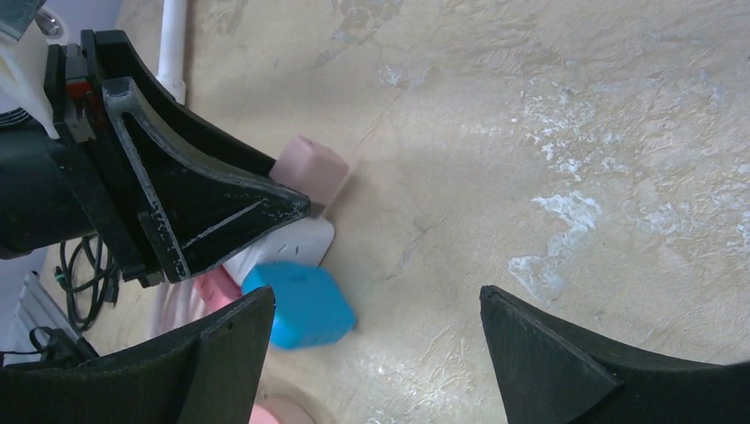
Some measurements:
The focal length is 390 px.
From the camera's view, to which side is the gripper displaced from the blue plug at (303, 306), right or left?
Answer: Right
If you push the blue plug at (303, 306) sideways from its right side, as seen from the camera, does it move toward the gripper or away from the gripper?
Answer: Away from the gripper
